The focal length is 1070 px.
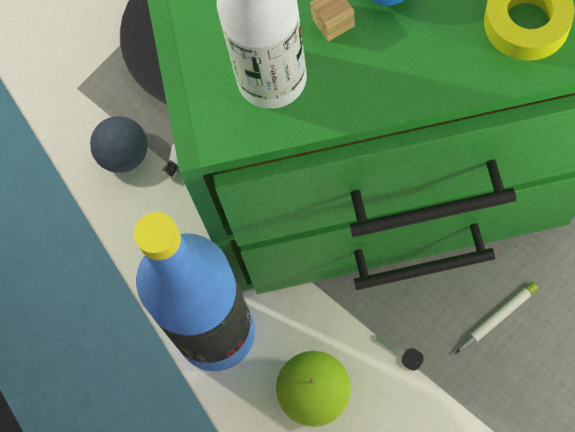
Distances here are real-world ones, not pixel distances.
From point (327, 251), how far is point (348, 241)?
25mm

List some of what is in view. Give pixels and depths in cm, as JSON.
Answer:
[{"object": "key", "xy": [406, 355], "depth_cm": 100.1}, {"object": "ball", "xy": [118, 144], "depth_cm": 104.1}, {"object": "block", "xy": [332, 14], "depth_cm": 75.1}]

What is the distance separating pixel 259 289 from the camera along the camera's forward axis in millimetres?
1007

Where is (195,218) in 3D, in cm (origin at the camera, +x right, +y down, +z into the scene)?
(-9.2, 0.2, 106.8)

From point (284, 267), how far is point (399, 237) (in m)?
0.106

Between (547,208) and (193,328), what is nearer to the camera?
(193,328)

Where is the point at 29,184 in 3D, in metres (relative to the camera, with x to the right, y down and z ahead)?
(-0.424, -0.052, 1.762)

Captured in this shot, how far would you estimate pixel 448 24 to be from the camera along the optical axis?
76.7 cm

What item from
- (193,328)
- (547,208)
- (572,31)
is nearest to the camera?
(572,31)

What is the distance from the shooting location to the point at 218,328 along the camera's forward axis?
0.883 m

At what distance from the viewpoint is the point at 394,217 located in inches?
31.56

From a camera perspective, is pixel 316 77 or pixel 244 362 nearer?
pixel 316 77

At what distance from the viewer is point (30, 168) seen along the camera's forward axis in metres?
1.772

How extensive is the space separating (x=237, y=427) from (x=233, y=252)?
17.9 centimetres

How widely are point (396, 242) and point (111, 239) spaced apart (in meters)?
0.295

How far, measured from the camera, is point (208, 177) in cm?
81.8

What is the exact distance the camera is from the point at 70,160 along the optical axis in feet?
3.607

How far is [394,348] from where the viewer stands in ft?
3.297
